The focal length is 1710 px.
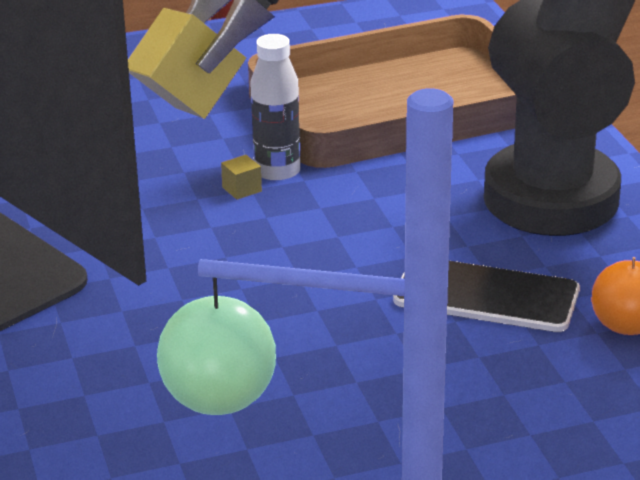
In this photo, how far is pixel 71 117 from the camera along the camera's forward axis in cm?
124.1

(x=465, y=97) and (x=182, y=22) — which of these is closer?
(x=182, y=22)

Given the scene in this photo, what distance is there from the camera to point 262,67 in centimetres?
158.9

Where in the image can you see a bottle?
(275, 110)

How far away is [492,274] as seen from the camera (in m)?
1.485

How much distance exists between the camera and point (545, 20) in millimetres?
1488

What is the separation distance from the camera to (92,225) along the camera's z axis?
1.280m

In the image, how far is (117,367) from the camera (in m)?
1.394

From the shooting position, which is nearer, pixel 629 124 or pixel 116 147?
pixel 116 147

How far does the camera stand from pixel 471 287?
1.469 metres

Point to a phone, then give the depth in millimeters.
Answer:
[508, 296], 1456 millimeters

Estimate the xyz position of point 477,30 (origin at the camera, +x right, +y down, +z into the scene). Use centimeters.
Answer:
(17.0, -22.7, 185.1)

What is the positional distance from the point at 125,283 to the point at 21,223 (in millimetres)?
147

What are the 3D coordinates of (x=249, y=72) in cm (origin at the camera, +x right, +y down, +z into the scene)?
(-7.3, -17.3, 176.4)

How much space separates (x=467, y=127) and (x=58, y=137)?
0.550 metres

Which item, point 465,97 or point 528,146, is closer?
point 528,146

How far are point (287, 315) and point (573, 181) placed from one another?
0.299m

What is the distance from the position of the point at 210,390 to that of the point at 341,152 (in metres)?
0.746

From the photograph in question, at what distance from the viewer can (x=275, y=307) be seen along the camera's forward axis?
1462 millimetres
